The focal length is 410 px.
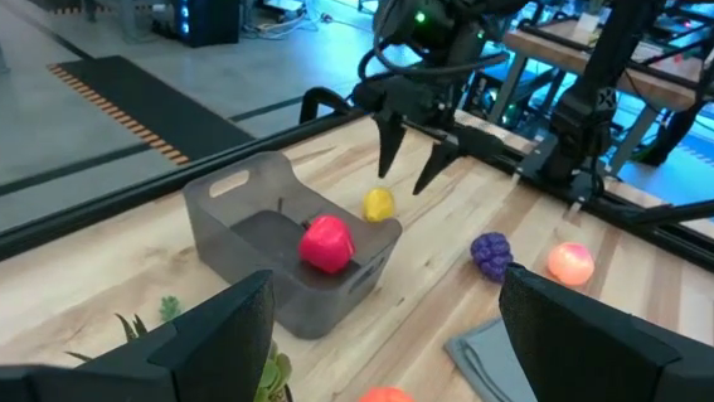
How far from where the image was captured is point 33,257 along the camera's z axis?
0.395 m

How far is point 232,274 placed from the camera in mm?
400

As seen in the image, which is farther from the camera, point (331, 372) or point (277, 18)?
point (277, 18)

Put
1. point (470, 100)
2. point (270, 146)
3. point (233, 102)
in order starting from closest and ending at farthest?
point (270, 146)
point (470, 100)
point (233, 102)

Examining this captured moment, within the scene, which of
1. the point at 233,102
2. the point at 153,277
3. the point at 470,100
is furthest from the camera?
the point at 233,102

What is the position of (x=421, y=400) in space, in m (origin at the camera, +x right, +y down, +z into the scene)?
(0.057, 0.176, 0.356)

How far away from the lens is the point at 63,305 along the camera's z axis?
1.181 ft

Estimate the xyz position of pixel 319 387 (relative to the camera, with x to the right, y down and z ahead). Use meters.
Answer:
(-0.033, 0.162, 0.347)

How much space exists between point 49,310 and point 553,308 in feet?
1.388

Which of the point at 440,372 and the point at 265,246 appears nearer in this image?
the point at 440,372

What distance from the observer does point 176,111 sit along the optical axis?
2610 mm

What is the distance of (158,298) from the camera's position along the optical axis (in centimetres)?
38.6

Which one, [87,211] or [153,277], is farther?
[87,211]

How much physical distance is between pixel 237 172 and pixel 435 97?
0.231 meters

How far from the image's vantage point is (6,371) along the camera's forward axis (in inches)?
1.37

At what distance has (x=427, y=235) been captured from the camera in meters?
0.550

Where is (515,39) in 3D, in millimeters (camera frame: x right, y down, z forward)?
(720, -732, 1887)

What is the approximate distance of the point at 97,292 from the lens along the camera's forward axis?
0.377 meters

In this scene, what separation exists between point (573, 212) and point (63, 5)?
490.1 cm

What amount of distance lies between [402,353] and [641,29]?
52.7 cm

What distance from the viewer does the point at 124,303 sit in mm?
375

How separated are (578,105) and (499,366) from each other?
43.0 centimetres

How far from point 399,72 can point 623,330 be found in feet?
1.363
